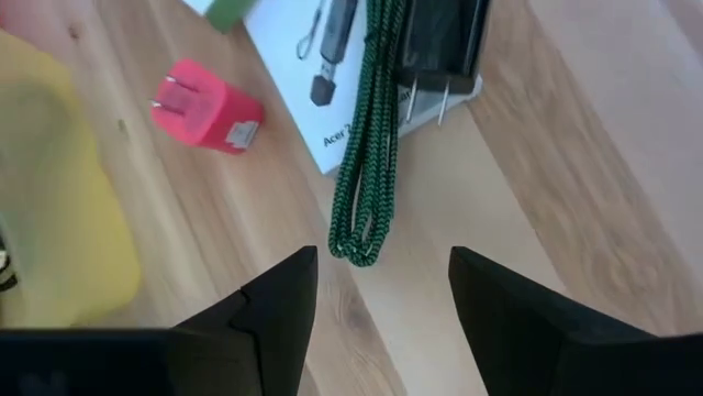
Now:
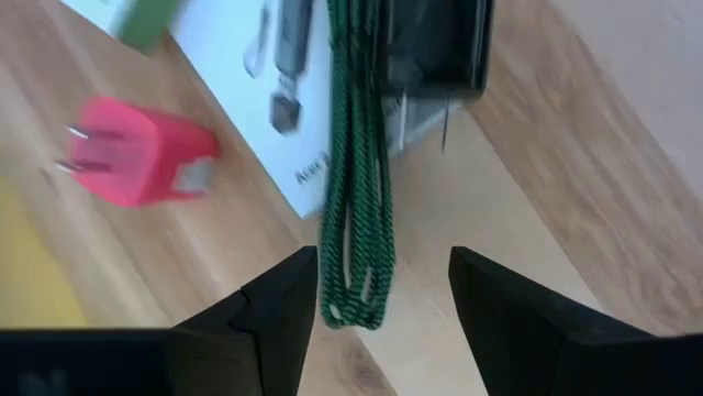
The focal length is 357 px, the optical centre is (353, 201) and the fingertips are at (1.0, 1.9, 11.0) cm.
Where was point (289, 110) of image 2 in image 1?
[326, 88]
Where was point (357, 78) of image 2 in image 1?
[382, 62]
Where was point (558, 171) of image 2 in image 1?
[534, 163]
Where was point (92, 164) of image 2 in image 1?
[172, 109]
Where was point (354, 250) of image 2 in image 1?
[361, 200]
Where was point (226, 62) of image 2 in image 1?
[283, 47]
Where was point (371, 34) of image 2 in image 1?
[396, 32]
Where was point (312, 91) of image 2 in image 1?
[346, 75]
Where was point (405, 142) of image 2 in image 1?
[413, 123]
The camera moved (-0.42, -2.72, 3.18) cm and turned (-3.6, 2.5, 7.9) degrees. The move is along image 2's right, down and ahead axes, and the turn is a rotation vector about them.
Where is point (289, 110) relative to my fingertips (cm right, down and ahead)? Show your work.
Match in image 1: (326, 88)
Lens distortion: small
Without the rotation = (326, 88) rotated by (3.6, -2.5, -7.9) degrees = (292, 68)
Shift in y = 68 - 110 = -42 px
Pixels from centre = 68 - 201 = -133 px
Depth = (focal length * move down - pixels from centre * move ahead) / shift = (357 * (-2.72) - (-133) * 3.18) / (-42) = (-971.04 - (-422.94)) / (-42) = -548.1 / (-42) = 13.1 cm
Right of the camera = (x - centre x) * depth / focal length = (289 - 353) * 13.1 / 357 = -2.3 cm
Down from the camera = (y - centre y) * depth / focal length = (110 - 201) * 13.1 / 357 = -3.3 cm
From the fingertips = (right, down, depth) - fingertips = (-2.3, -3.3, 13.1) - (1.0, 1.9, 11.0) = (-3.3, -5.2, 2.1) cm
Between the fingers? no
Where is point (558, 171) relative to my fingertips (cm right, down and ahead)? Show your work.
Match in image 1: (534, 163)
Lens distortion: small
Without the rotation = (534, 163) rotated by (3.6, -2.5, -7.9) degrees = (508, 118)
Shift in y = 118 - 171 = -53 px
Pixels from centre = 118 - 201 = -83 px
Depth = (focal length * move down - pixels from centre * move ahead) / shift = (357 * (-2.72) - (-83) * 3.18) / (-53) = (-971.04 - (-263.94)) / (-53) = -707.1 / (-53) = 13.3 cm
Right of the camera = (x - centre x) * depth / focal length = (558 - 353) * 13.3 / 357 = 7.6 cm
Down from the camera = (y - centre y) * depth / focal length = (171 - 201) * 13.3 / 357 = -1.1 cm
From the fingertips = (right, down, depth) - fingertips = (7.6, -1.1, 13.3) - (1.0, 1.9, 11.0) = (6.6, -3.0, 2.3) cm
Between the fingers? no
